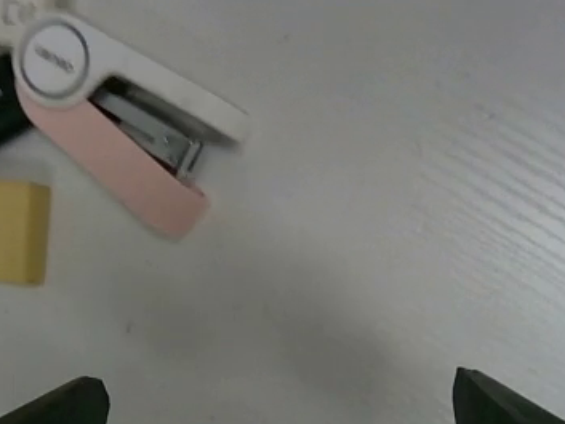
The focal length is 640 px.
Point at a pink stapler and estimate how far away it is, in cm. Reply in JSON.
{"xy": [135, 124], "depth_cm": 17.7}
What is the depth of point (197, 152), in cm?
18.7
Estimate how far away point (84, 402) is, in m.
0.135
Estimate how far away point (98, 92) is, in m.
0.177
